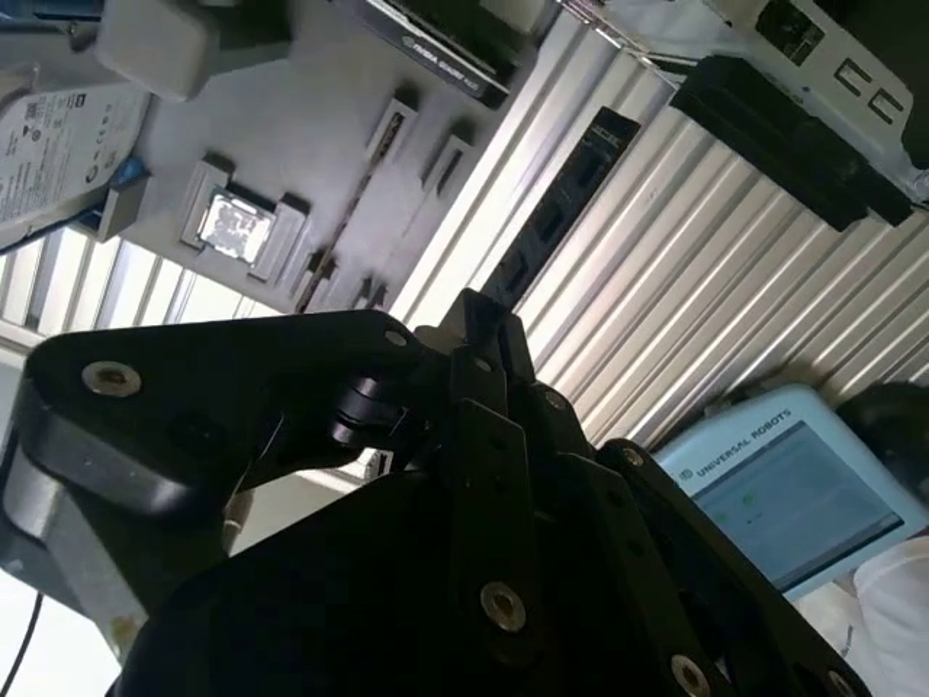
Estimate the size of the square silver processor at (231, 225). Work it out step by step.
Physical size ≈ 3.6 cm
Edges: (206, 213), (265, 242)
Size in pixels = √((265 - 206)² + (242 - 213)²) = 66 px
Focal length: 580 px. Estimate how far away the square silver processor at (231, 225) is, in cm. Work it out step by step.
Depth = focal length × physical size / size in pixels = 580 × 3.6 / 66 = 31.6 cm
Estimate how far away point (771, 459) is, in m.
0.424
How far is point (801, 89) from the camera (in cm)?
16.9
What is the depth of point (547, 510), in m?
0.096
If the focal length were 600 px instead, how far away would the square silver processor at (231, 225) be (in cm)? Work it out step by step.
Depth = focal length × physical size / size in pixels = 600 × 3.6 / 66 = 32.7 cm
